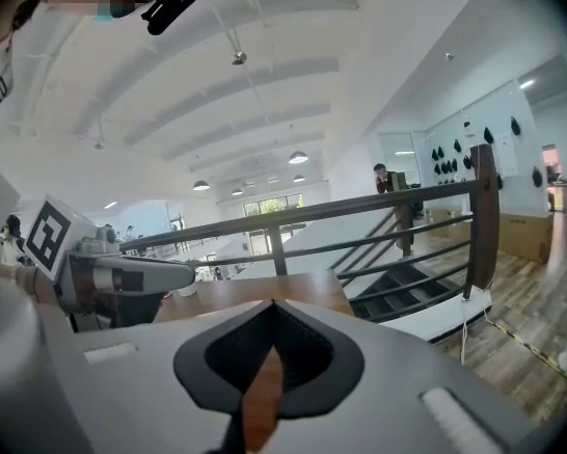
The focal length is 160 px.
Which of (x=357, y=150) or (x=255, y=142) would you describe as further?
(x=255, y=142)

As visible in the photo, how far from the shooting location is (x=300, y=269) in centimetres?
208.8

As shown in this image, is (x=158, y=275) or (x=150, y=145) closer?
(x=158, y=275)

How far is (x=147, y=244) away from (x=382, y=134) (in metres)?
4.21

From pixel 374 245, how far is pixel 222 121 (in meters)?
4.33

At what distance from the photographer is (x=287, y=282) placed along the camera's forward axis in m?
0.62

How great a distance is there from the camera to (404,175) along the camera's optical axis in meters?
1.87

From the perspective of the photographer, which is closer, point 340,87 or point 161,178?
point 340,87

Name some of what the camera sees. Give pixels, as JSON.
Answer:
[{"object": "dark railing", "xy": [404, 207]}]

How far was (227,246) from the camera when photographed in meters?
6.09

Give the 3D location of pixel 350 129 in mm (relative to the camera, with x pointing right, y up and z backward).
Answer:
(1418, 2035, -2859)

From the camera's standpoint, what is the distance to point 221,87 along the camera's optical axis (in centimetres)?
241.0

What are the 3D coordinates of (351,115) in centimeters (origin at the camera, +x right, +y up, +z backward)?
(135.1, 216.7, -258.2)

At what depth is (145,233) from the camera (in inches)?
189.16

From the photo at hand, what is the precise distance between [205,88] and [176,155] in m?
2.73

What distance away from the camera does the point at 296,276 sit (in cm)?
65.2

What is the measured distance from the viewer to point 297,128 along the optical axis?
13.985ft

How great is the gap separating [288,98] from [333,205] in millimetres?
3687
